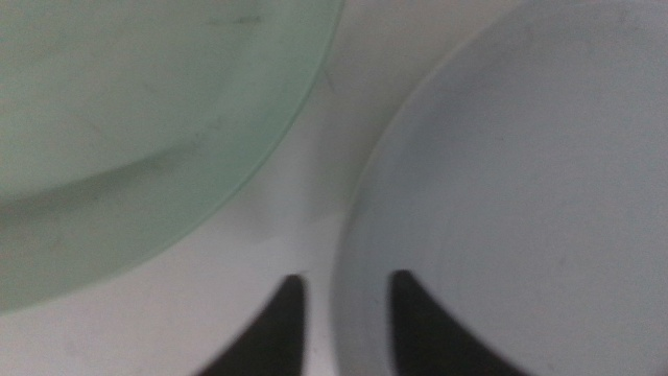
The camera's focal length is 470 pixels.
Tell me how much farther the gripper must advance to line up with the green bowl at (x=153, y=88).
Roughly 0.029 m.
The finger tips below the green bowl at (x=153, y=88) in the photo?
Yes.
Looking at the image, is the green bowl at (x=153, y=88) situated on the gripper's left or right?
Left.
